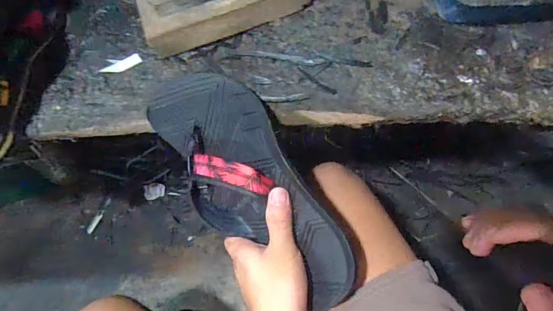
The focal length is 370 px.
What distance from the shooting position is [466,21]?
1.410ft

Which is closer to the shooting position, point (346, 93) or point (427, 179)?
point (346, 93)

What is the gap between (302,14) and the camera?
1.484 ft

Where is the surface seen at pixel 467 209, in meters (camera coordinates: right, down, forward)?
(0.523, 0.149, 0.976)

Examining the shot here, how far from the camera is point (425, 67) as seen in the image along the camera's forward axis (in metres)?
0.411

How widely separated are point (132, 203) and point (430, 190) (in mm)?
782

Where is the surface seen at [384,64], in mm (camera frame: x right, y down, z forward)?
(125, -105, 419)

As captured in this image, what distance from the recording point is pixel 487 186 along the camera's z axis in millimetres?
973

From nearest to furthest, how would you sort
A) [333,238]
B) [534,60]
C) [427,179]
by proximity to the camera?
[333,238] < [534,60] < [427,179]

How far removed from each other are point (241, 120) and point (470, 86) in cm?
26.0

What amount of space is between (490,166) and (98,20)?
985 mm

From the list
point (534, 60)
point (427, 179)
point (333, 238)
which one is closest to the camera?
point (333, 238)

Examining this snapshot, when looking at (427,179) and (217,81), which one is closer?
(217,81)

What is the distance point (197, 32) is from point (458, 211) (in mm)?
860

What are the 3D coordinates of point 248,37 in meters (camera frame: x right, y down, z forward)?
(-0.033, -0.143, 0.451)

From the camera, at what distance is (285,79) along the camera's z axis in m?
0.431

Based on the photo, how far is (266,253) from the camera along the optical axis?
0.342 meters

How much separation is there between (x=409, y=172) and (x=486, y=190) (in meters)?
0.218

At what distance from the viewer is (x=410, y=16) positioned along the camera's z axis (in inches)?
17.28

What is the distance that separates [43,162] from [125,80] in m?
0.128

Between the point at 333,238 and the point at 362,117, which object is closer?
the point at 333,238

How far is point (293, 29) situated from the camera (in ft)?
1.470

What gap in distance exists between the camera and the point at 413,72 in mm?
412
